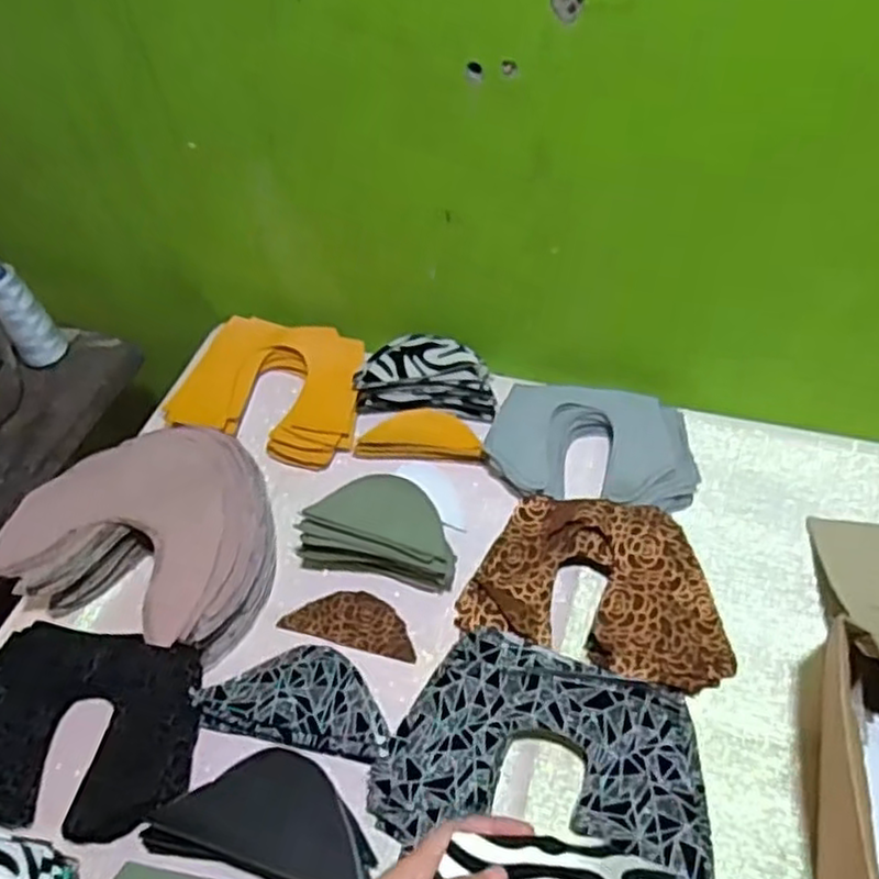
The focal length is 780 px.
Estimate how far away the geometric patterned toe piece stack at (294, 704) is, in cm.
55.7
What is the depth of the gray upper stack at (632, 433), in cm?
65.8
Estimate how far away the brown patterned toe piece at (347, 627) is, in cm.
60.3
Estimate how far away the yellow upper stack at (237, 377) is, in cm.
73.1
